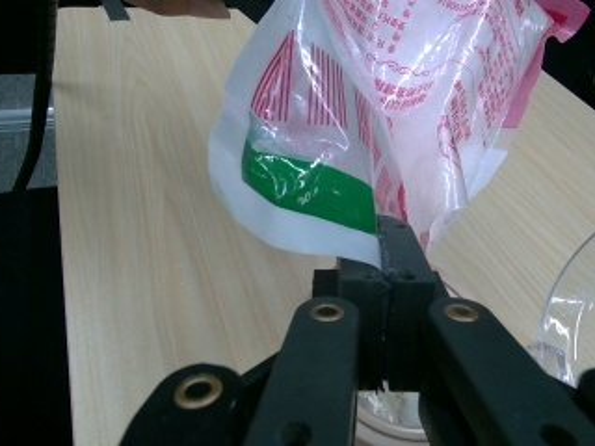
Question: What's the camera depth reading for the surface at 304,268? Roughly is fine. Write numbers in words.
Answer: twenty-seven centimetres

Question: Pick the farther one: the surface at 318,357 or the surface at 199,25.
Answer: the surface at 199,25

Question: How much farther off is the surface at 186,67 than the surface at 140,255? Roughly is fine. Write numbers in words.
Answer: fifteen centimetres

Question: So how far away from us is the surface at 212,268 in this picture? Roughly is fine. Write numbers in words.
Answer: twenty-seven centimetres

Question: What's the range from the camera to the surface at 402,249? Roughly is fine. Write numbers in words.
Answer: nine centimetres

Question: Not the pixel distance, the real one: how far is the surface at 140,255 from the surface at 199,25? Roughly is fine. Write numbers in words.
Answer: thirty-two centimetres

